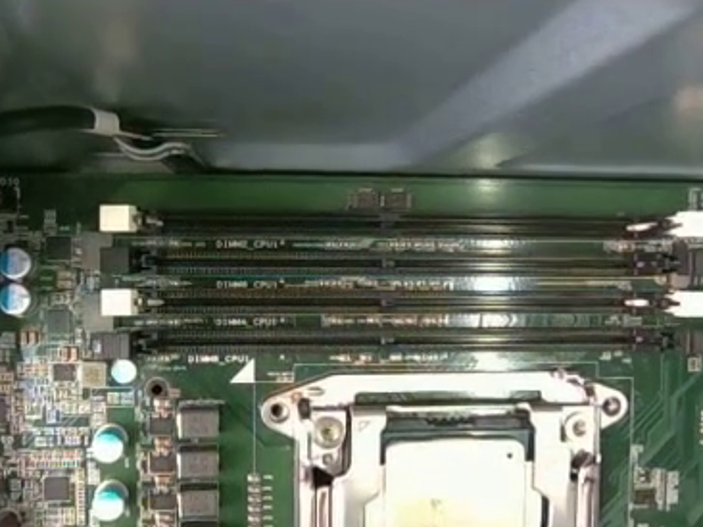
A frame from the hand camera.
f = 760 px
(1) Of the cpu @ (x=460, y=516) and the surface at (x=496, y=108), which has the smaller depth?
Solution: Should be the surface at (x=496, y=108).
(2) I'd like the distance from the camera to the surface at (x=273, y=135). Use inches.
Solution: It's roughly 7.3 inches from the lens.
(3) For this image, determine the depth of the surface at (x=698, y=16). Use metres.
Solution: Maybe 0.101 metres.
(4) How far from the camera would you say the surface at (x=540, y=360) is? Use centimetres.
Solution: Its depth is about 22.0 centimetres.
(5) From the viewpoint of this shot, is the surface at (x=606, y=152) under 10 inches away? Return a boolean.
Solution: True
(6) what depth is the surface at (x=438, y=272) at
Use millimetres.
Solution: 215 millimetres from the camera.
